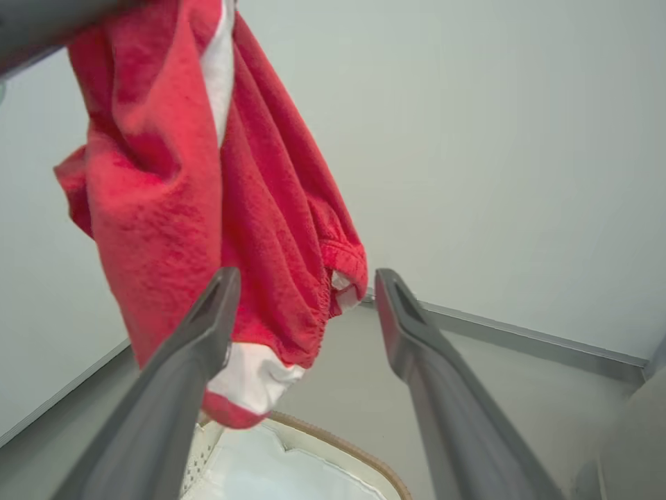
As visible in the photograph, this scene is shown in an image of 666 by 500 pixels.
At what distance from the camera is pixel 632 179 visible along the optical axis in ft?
1.726

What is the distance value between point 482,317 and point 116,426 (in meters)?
0.757

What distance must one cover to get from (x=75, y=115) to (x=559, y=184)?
0.757 m

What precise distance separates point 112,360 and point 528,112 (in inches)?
35.57

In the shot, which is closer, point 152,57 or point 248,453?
point 152,57

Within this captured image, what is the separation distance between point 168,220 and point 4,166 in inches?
19.57

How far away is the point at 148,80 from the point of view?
0.371ft

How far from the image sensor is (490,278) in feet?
2.232

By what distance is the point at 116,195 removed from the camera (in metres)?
0.106

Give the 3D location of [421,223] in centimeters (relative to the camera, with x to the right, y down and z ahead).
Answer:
(17.0, -5.0, 68.1)

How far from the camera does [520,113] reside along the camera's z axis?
53.9 centimetres

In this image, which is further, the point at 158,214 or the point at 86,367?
the point at 86,367

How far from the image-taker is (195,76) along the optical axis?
112mm

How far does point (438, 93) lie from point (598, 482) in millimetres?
571

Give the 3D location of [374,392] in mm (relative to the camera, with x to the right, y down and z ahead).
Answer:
(78, 268, 654)

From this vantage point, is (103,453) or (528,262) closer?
(103,453)

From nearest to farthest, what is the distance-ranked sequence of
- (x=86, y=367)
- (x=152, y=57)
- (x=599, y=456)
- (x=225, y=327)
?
(x=225, y=327), (x=152, y=57), (x=599, y=456), (x=86, y=367)

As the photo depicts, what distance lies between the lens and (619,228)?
1.842ft

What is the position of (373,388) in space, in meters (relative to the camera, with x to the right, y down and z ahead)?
(0.077, 0.265, 0.662)

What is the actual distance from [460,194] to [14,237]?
0.711 meters

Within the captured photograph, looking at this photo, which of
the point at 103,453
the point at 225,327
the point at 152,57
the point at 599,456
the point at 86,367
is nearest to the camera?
the point at 103,453

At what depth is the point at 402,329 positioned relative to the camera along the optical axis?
3.37 inches

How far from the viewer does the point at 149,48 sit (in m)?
0.112
